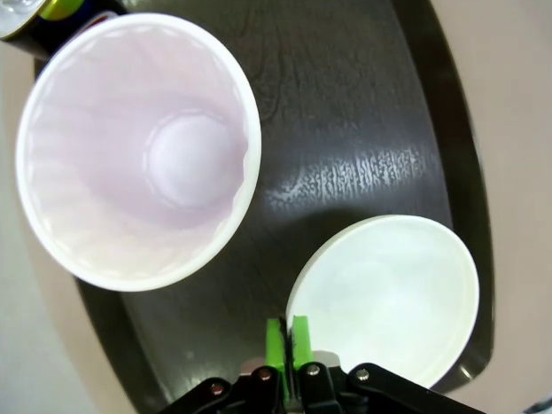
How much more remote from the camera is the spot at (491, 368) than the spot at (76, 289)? approximately 4.2 cm
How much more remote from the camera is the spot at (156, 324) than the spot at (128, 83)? approximately 6.4 cm
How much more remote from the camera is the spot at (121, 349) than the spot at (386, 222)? approximately 6.7 cm
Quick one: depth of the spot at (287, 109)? approximately 19.7 cm
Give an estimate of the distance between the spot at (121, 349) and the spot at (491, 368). approximately 34.7 cm
